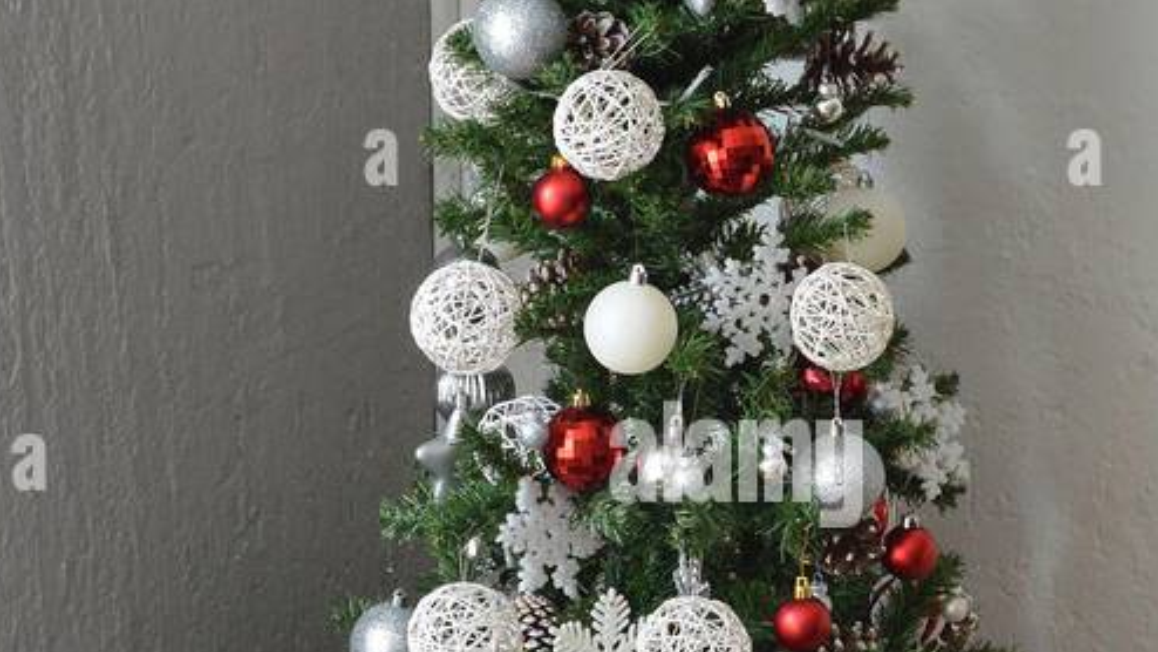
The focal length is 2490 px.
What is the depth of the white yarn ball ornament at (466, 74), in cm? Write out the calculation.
Endpoints: (466, 23), (466, 124)
Physical span ≈ 7.4 cm
Span in the image = 124 - 23 = 101 px
Depth = focal length * physical span / span in the image = 2490 * 7.4 / 101 = 182.4 cm
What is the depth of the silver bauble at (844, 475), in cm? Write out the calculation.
Endpoints: (849, 422), (846, 531)
Physical span ≈ 7.8 cm
Span in the image = sqrt((849 - 846)^2 + (531 - 422)^2) = 109 px
Depth = focal length * physical span / span in the image = 2490 * 7.8 / 109 = 178.2 cm
